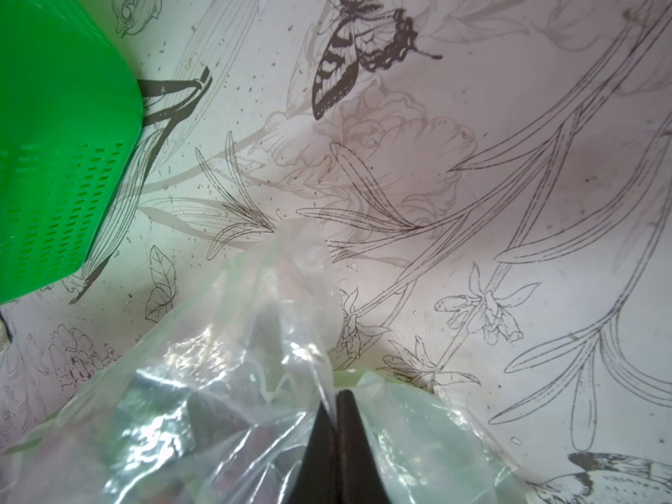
how much further back is pixel column 9, row 316 compared to pixel column 595, row 245
9.2in
